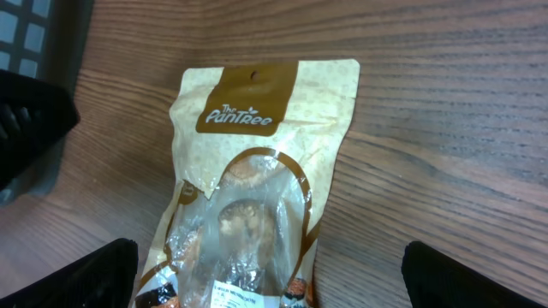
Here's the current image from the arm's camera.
**Before grasping the packet at <261, 115>, what lateral and vertical alignment move is needed in mm? A rough figure will do. Reply in plain English.**
Centering the claw on the packet at <261, 115> means moving it 8 mm left and 14 mm up.

**What advance is still needed to bring the fingertips level with the packet at <261, 115> in mm? A rough figure will do. Reply in plain English.**
The approach depth from the fingertips to the packet at <261, 115> is about 118 mm.

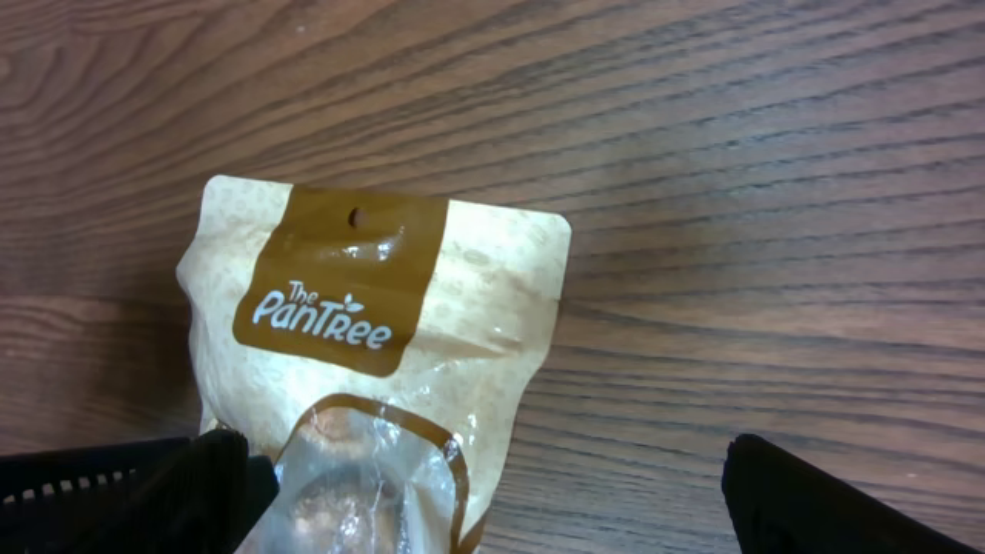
**What advance is still needed to bring the fingertips level with the packet at <374, 297> in mm? A rough figure will do. Reply in plain English.**
The approach depth from the fingertips to the packet at <374, 297> is about 84 mm.

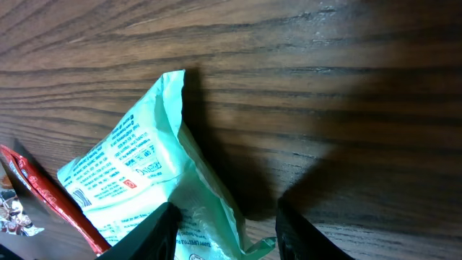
**What advance is still needed to bring the fingertips level with the long red packet at <48, 193> in mm? A rough figure will do. Reply in plain English.**
The approach depth from the fingertips to the long red packet at <48, 193> is about 84 mm.

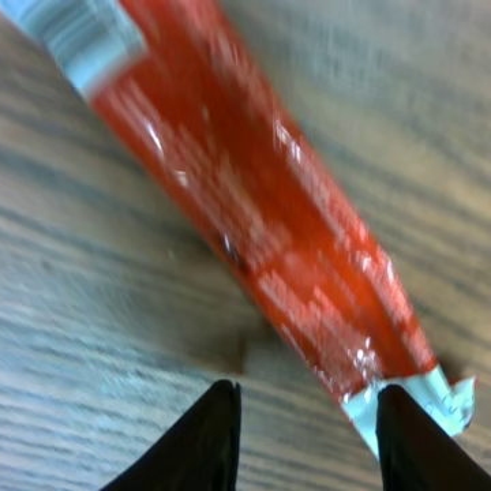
**What advance is still needed to bring the fingertips level with the white barcode label at <85, 29> in mm? A rough figure will do. Reply in plain English.**
The approach depth from the fingertips to the white barcode label at <85, 29> is about 12 mm.

